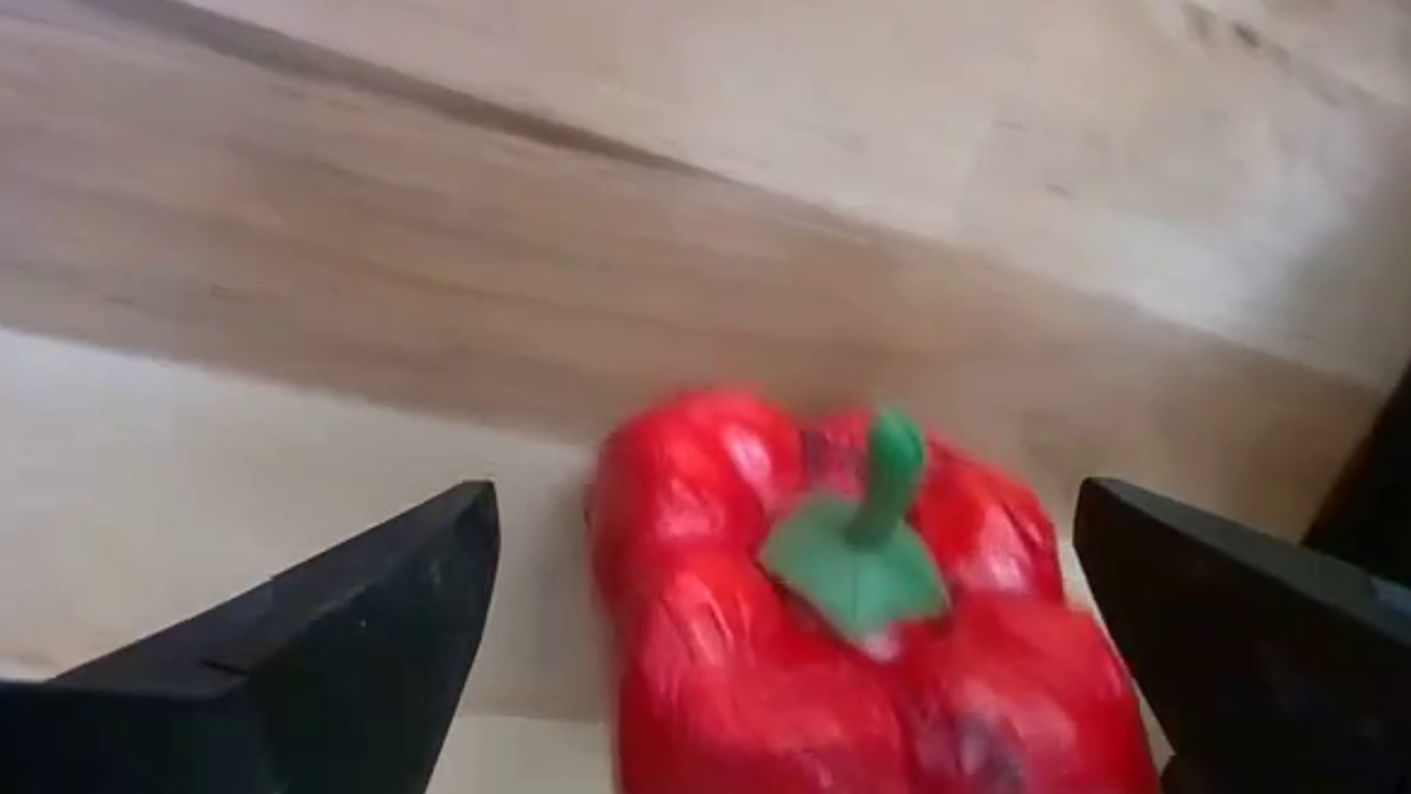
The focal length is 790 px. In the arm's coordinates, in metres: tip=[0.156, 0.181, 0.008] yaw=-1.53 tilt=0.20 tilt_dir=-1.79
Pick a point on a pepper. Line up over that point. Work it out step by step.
Pepper: at (867, 671)
Spot straight below the gripper: (807, 515)
Gap right in the picture: about 0.002 m
Gap up in the picture: about -0.009 m
Picture right, in the arm's axes = (cos(yaw), sin(yaw)) = (cos(-1.53), sin(-1.53)) = (0.041, -0.999)
Picture up, in the arm's axes = (-sin(yaw), cos(yaw)) = (0.999, 0.041)
Move = gap right * picture right + gap up * picture up = 0.002 * (0.041, -0.999) + (-0.009) * (0.999, 0.041) = (-0.009, -0.002) m
Target = tip + move = (0.156, 0.181) + (-0.009, -0.002) = (0.147, 0.179) m
Length of the move = sqrt((-0.009)^2 + (-0.002)^2) = 0.009 m
Lined up before moving (within 0.02 m)? 0.009 < 0.02, so yes
